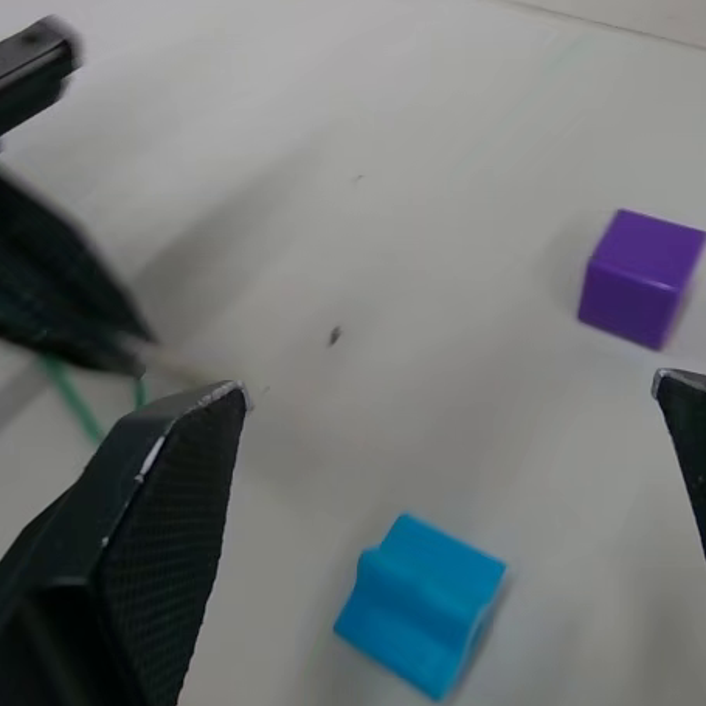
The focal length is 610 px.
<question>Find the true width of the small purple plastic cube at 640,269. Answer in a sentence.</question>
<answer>The width across the small purple plastic cube at 640,269 works out to 0.028 meters.</answer>
